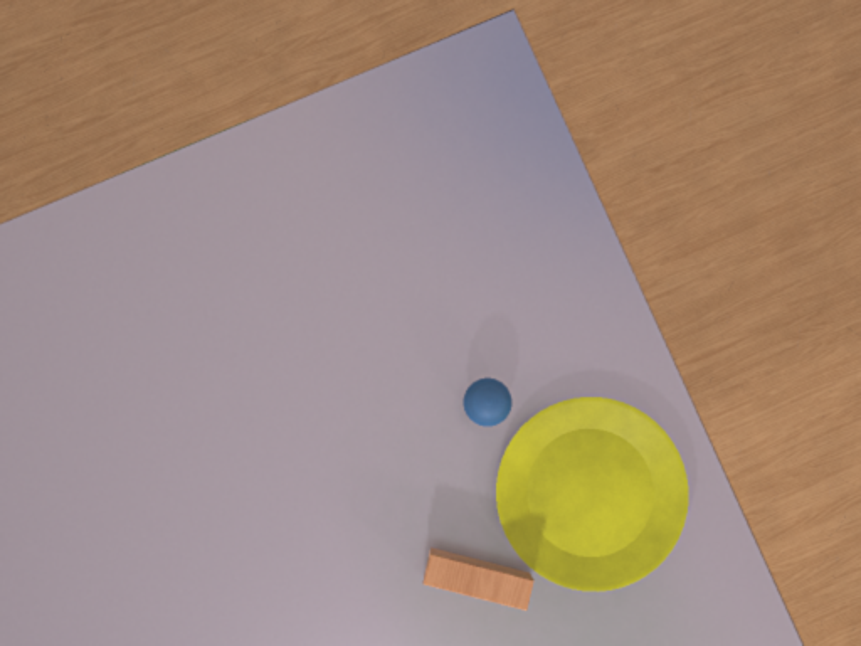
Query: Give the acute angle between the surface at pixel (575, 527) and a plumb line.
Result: Approx. 90 degrees.
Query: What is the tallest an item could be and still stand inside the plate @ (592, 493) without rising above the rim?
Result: Approx. 1.1 cm.
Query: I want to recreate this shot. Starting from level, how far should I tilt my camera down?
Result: Approx. 84 degrees.
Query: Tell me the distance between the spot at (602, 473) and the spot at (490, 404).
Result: Approx. 11.6 cm.
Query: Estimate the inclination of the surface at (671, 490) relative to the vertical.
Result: Approx. 67 degrees.
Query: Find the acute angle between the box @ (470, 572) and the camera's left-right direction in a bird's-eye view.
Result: Approx. 14 degrees.
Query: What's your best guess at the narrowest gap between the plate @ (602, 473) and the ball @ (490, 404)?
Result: Approx. 1.5 cm.
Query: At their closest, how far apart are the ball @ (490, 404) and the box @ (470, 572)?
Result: Approx. 10.7 cm.
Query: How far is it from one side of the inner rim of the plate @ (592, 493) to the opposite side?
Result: Approx. 15.5 cm.
